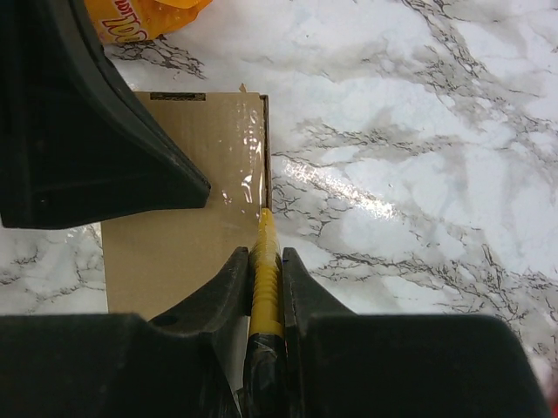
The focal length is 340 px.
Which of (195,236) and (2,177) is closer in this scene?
(2,177)

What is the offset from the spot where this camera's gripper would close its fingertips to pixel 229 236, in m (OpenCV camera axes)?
(-0.024, -0.004, 0.054)

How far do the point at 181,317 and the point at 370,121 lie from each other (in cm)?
22.0

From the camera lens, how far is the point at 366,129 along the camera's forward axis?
256 millimetres

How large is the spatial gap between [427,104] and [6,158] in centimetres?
25.8

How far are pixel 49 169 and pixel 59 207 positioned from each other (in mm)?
20

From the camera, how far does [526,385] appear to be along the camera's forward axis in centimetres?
3.0

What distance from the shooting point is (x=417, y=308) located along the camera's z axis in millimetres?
282

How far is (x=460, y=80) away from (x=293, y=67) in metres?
0.129

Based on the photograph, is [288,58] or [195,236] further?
[288,58]

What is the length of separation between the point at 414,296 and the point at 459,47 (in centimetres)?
19.7

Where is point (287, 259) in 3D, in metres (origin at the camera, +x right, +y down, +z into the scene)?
(0.002, 0.018, 0.127)

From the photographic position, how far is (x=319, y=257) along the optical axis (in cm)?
26.7

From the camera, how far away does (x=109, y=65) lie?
13.2cm

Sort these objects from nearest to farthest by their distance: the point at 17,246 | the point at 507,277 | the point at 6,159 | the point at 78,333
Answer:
1. the point at 78,333
2. the point at 6,159
3. the point at 17,246
4. the point at 507,277

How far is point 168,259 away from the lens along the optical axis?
0.202 metres

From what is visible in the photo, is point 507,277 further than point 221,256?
Yes

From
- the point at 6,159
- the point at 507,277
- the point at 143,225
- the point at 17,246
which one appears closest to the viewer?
the point at 6,159

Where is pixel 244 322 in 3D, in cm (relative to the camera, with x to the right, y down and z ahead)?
(-1.1, 3.4, 10.3)

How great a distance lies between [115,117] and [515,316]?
0.338 meters

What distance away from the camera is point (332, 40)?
0.801ft

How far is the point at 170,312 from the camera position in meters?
0.081

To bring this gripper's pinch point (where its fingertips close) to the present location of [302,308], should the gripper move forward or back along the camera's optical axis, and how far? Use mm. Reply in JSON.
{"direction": "back", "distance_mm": 66}

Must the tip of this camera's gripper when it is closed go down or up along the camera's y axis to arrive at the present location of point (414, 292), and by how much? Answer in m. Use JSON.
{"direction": "down", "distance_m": 0.047}

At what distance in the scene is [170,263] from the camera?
0.202 m

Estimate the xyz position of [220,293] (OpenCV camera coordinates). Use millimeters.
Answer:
(-17, 23, 94)

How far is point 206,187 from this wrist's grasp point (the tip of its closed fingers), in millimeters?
54
